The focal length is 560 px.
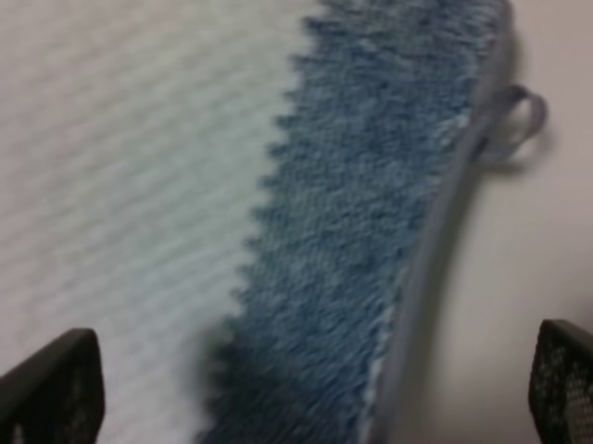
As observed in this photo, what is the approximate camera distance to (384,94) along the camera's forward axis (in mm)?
152

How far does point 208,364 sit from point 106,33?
0.311ft

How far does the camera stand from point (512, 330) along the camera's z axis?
190 millimetres

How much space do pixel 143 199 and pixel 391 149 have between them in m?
0.07

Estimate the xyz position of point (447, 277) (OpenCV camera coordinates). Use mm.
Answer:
(49, 18, 187)

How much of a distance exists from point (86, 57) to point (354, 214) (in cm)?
8.2

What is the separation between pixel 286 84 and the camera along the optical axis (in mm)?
151

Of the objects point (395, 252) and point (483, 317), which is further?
point (483, 317)

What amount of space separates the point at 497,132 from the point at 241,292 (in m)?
0.09

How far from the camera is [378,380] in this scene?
0.16 meters

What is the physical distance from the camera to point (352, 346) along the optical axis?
0.16m

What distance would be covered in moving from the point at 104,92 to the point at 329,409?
107 mm

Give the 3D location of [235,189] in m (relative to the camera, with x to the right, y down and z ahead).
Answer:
(-0.017, -0.009, 0.156)

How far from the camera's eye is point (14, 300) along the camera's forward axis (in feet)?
0.52

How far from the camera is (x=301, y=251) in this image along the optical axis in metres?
0.16

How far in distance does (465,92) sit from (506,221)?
5.1 centimetres

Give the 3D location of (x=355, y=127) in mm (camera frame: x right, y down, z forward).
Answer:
(15, -26, 153)

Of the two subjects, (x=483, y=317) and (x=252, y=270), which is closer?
(x=252, y=270)

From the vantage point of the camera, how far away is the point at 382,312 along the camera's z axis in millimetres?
160

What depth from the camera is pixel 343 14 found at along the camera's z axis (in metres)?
0.15
